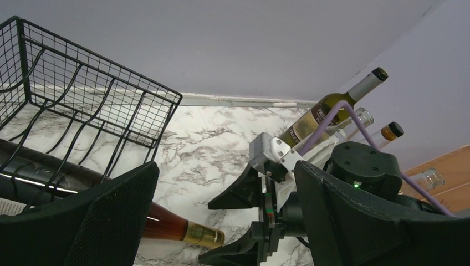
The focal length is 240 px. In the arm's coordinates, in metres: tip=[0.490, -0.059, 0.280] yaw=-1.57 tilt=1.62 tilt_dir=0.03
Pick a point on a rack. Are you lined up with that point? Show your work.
Rack: pixel (57, 77)
Going straight down, the gripper lands: below the picture
Gap right in the picture: about -0.189 m
Gap up in the picture: about 0.238 m
Picture right, in the arm's axes = (cos(yaw), sin(yaw)) = (cos(-1.57), sin(-1.57)) = (0.001, -1.000)
Picture up, in the arm's axes = (-sin(yaw), cos(yaw)) = (1.000, 0.001)
Move = gap right * picture right + gap up * picture up = -0.189 * (0.001, -1.000) + 0.238 * (1.000, 0.001) = (0.238, 0.189) m
Goal = tip + move = (0.490, -0.059) + (0.238, 0.189) = (0.728, 0.130) m
Distance to move = sqrt(0.238^2 + 0.189^2) = 0.304 m
Lined up (within 0.02 m)? 0.304 >= 0.02, so no
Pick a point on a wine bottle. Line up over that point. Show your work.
Wine bottle: pixel (428, 179)
Going straight down, the gripper lands: below the picture
Gap right in the picture: about 0.379 m
Gap up in the picture: about 0.119 m
Picture right, in the arm's axes = (cos(yaw), sin(yaw)) = (cos(-1.57), sin(-1.57)) = (0.001, -1.000)
Picture up, in the arm's axes = (-sin(yaw), cos(yaw)) = (1.000, 0.001)
Move = gap right * picture right + gap up * picture up = 0.379 * (0.001, -1.000) + 0.119 * (1.000, 0.001) = (0.119, -0.379) m
Goal = tip + move = (0.490, -0.059) + (0.119, -0.379) = (0.609, -0.438) m
Distance to move = sqrt(0.119^2 + (-0.379)^2) = 0.397 m
Lined up to begin with (within 0.02 m)? 0.397 >= 0.02, so no
